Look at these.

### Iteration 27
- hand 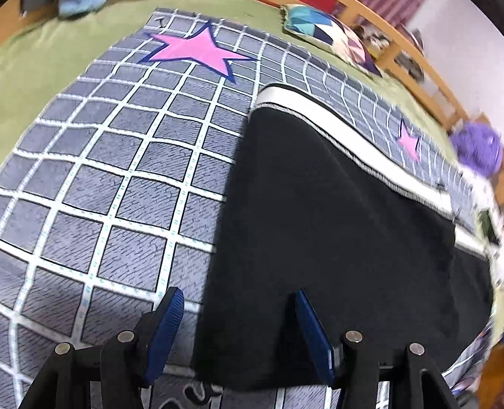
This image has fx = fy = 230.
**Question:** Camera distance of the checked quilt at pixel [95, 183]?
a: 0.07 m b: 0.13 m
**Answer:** b

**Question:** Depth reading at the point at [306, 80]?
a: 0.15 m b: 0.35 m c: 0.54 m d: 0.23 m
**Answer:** b


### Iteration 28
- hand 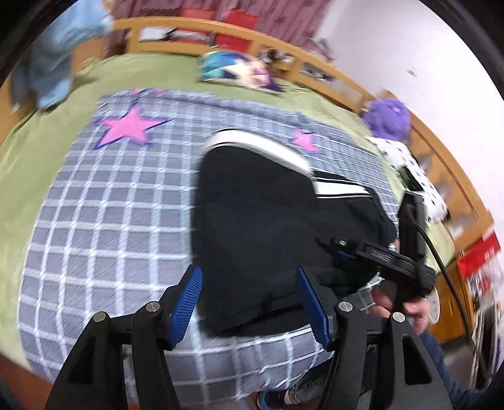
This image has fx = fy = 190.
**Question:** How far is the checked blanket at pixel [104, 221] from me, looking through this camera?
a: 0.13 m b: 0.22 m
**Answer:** b

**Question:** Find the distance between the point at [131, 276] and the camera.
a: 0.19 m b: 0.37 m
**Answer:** a


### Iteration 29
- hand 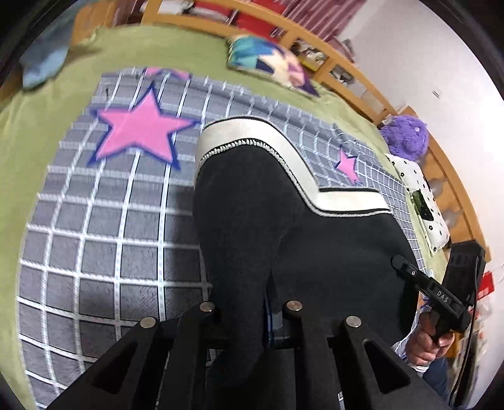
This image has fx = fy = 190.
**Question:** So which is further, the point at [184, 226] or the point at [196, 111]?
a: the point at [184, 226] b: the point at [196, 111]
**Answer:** b

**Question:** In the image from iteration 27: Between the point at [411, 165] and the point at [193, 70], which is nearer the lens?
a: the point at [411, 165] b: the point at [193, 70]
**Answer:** b

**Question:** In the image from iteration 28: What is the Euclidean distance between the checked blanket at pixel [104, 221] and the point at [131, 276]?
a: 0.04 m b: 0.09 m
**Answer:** b


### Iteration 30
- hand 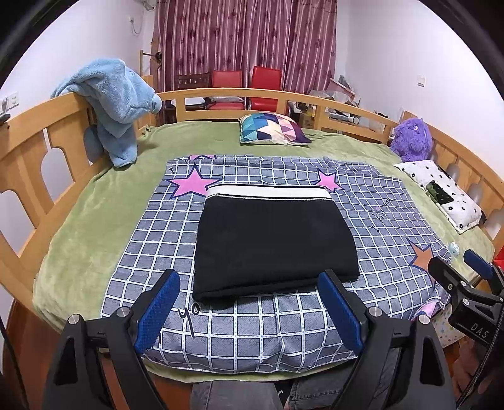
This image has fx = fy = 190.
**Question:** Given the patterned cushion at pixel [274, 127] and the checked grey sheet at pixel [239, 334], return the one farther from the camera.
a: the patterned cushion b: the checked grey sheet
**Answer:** a

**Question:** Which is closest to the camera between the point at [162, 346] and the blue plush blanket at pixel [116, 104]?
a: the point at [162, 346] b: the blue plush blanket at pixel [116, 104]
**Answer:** a

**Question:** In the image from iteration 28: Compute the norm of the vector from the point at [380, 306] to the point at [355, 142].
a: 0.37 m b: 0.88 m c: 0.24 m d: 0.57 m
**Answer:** b

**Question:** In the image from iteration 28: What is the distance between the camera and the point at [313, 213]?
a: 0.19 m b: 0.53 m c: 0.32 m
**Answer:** c

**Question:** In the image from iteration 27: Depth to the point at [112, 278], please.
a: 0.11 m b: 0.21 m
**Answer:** a

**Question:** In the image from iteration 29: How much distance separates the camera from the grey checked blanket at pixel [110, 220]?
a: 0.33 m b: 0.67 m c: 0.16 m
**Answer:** c

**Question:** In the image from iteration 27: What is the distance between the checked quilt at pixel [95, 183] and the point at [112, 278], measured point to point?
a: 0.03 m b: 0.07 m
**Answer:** b

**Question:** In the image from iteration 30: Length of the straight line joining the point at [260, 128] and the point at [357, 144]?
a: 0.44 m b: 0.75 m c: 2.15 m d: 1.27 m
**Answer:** b

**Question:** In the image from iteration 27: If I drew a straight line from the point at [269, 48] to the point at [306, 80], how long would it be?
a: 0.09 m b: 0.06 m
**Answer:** a

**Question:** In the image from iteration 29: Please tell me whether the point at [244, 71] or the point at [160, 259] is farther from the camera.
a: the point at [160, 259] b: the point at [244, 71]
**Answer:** b

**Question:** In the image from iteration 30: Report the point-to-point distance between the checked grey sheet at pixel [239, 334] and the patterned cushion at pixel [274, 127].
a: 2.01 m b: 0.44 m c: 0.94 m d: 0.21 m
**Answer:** c

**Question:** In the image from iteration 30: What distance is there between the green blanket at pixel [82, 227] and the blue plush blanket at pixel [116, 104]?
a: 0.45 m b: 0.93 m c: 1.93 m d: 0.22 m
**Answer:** a

